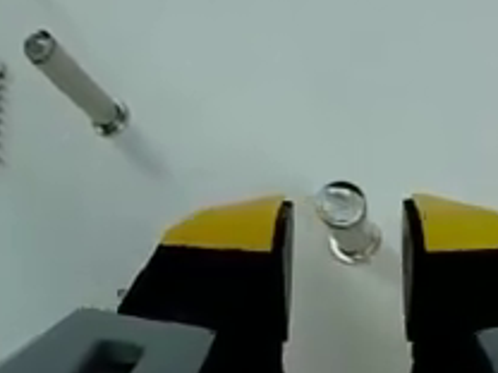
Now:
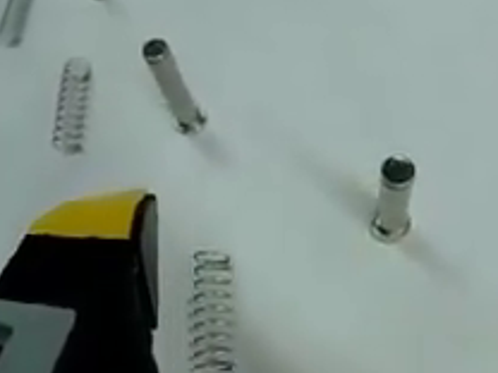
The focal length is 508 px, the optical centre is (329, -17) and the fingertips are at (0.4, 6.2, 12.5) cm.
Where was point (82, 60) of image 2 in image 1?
out of view
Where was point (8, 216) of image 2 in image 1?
out of view
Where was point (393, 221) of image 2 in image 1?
[357, 241]
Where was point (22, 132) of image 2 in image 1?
out of view
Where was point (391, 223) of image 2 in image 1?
[354, 244]
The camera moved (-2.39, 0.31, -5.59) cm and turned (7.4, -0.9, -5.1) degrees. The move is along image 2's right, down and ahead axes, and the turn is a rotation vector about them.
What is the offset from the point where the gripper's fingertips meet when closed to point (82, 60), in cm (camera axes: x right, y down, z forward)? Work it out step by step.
Same point in image 1: out of view, so can't triangulate
Depth ~ 27.0 cm
Right of the camera ~ -14.5 cm
Down from the camera ~ 4.6 cm
Offset = (right, down, depth) - fingertips = (-14.5, 4.6, 27.0) - (0.4, 6.2, 12.5) = (-14.9, -1.6, 14.5) cm
If I closed now, would that point be between the fingertips? no
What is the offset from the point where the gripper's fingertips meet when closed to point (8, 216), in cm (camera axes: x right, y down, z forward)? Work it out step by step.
Same point in image 1: out of view, so can't triangulate
Depth ~ 19.6 cm
Right of the camera ~ -16.0 cm
Down from the camera ~ 11.6 cm
Offset = (right, down, depth) - fingertips = (-16.0, 11.6, 19.6) - (0.4, 6.2, 12.5) = (-16.4, 5.4, 7.1) cm
If I closed now, would that point be between the fingertips? no
